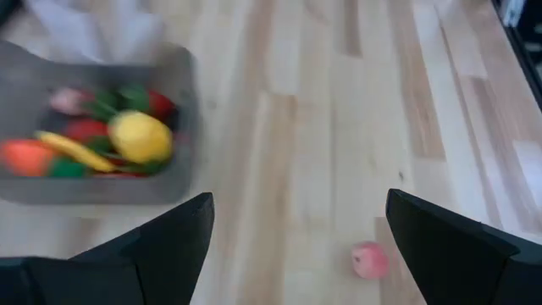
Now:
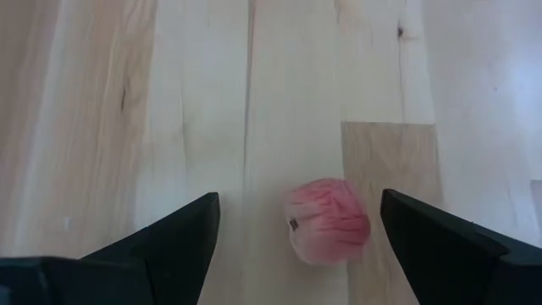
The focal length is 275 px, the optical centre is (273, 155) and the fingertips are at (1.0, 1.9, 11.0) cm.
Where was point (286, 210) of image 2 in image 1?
[353, 255]
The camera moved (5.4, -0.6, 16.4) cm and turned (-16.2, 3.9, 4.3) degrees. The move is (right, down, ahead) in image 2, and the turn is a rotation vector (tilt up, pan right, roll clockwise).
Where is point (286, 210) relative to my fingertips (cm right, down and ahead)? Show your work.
Same point in image 1: (353, 255)
Lens distortion: small
With the camera's turn undone = (353, 255) rotated by (16.2, -3.9, -4.3) degrees = (333, 167)
Disparity in x = 333 - 286 = 47 px
Pixels from centre = 333 - 273 = 60 px
Depth = (focal length · move right - pixels from centre · move ahead) / disparity = (275 · 5.4 - 60 · 16.4) / 47 = (1485 - 984) / 47 = 501 / 47 = 10.7 cm
Right of the camera = (x - centre x) · depth / focal length = (286 - 273) · 10.7 / 275 = 0.5 cm
Down from the camera = (y - centre y) · depth / focal length = (210 - 155) · 10.7 / 275 = 2.1 cm
From the fingertips = (right, down, depth) - fingertips = (0.5, 2.1, 10.7) - (1.0, 1.9, 11.0) = (-0.5, 0.2, -0.3) cm
Between the fingers? yes
